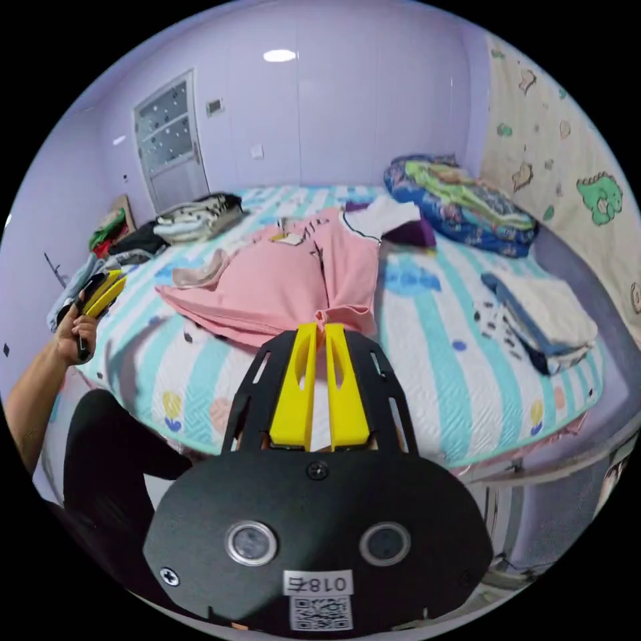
* **the spot at (482,336) depth estimate:** 27.9 centimeters.
* **distance the spot at (461,202) to the spot at (408,311):** 50.0 centimeters.
* **the spot at (304,464) depth (from camera):** 4.6 centimeters.
